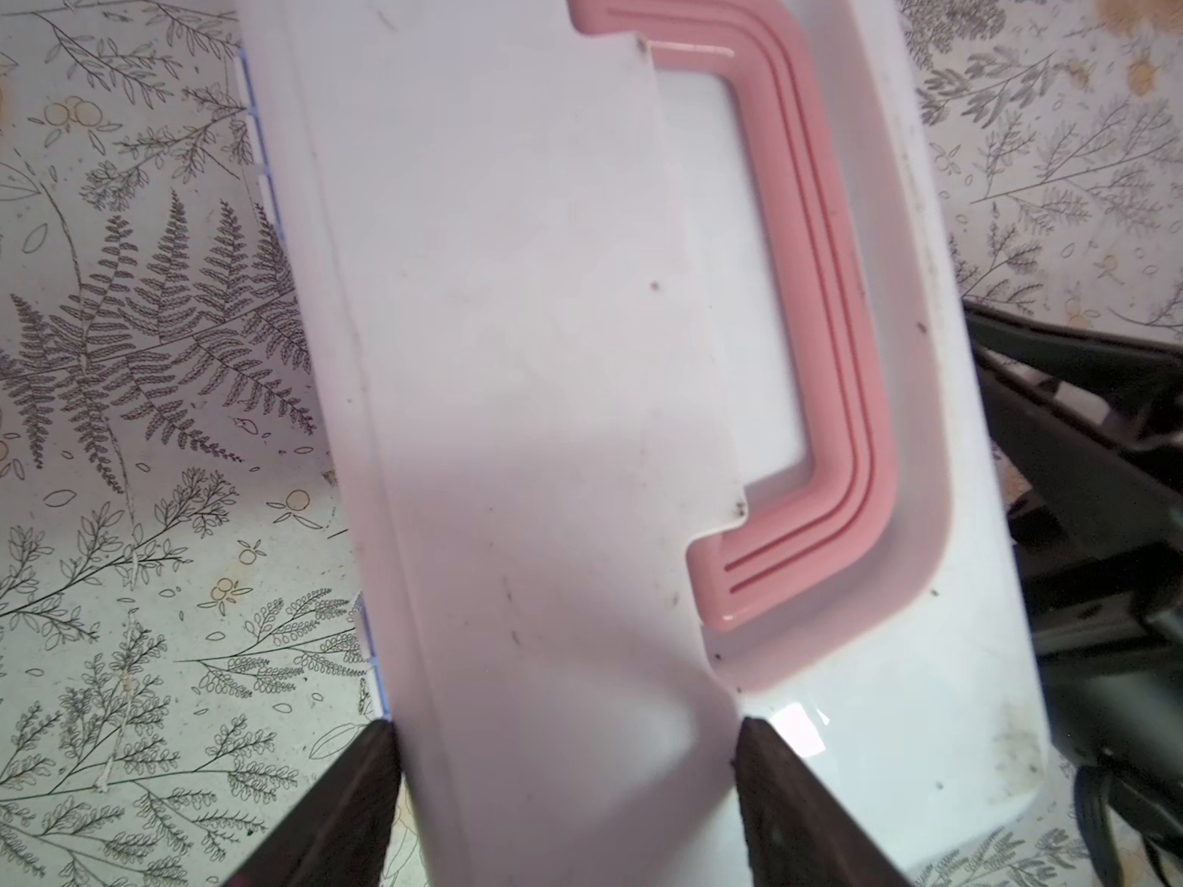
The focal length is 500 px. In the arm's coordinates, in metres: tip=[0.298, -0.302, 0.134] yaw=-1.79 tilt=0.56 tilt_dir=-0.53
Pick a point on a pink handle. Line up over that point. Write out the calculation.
Pink handle: at (724, 30)
Spot straight below the gripper: (565, 749)
Error right in the picture ≈ 0.033 m
Error up in the picture ≈ 0.132 m
Picture right, in the arm's axes = (cos(yaw), sin(yaw)) = (cos(-1.79), sin(-1.79)) = (-0.217, -0.976)
Picture up, in the arm's axes = (-sin(yaw), cos(yaw)) = (0.976, -0.217)
Move = error right × picture right + error up × picture up = 0.033 × (-0.217, -0.976) + 0.132 × (0.976, -0.217) = (0.122, -0.061) m
New position = tip + move = (0.298, -0.302) + (0.122, -0.061) = (0.420, -0.363) m
Length of the move = √(0.122² + (-0.061)²) = 0.136 m
Lined up to begin with (within 0.02 m)? 0.136 ≥ 0.02, so no
